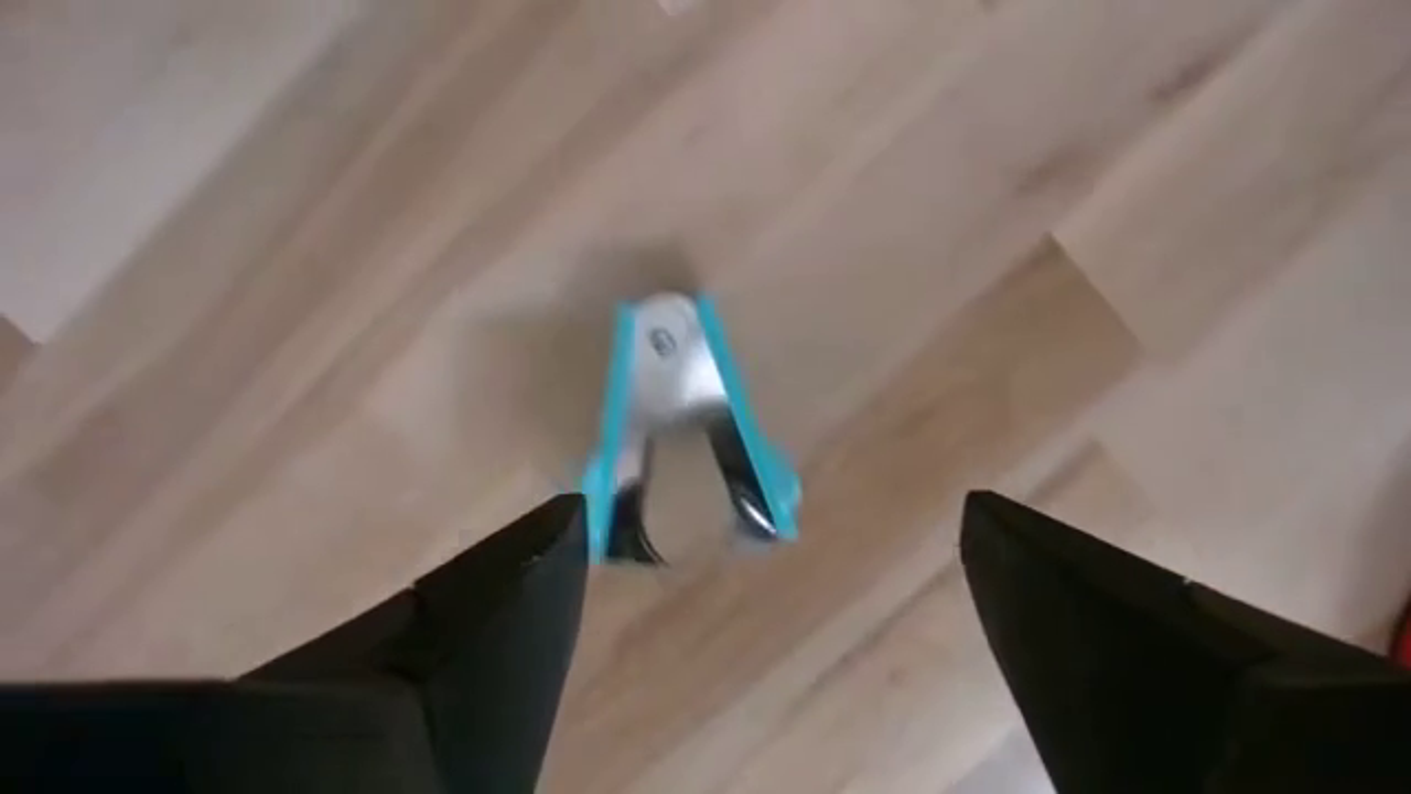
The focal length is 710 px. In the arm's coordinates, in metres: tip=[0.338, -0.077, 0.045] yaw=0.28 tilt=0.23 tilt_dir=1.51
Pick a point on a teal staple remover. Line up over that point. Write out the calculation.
Teal staple remover: at (671, 367)
Going straight down, the gripper lands at: (755, 463)
Error right in the picture ≈ -0.017 m
Error up in the picture ≈ 0.018 m
Picture right, in the arm's axes = (cos(yaw), sin(yaw)) = (cos(0.28), sin(0.28)) = (0.961, 0.276)
Picture up, in the arm's axes = (-sin(yaw), cos(yaw)) = (-0.276, 0.961)
Move = error right · picture right + error up · picture up = -0.017 · (0.961, 0.276) + 0.018 · (-0.276, 0.961) = (-0.021, 0.013) m
Target = tip + move = (0.338, -0.077) + (-0.021, 0.013) = (0.317, -0.064) m
Distance to move = √((-0.021)² + 0.013²) = 0.025 m
Lined up before moving (within 0.02 m)? 0.025 ≥ 0.02, so no
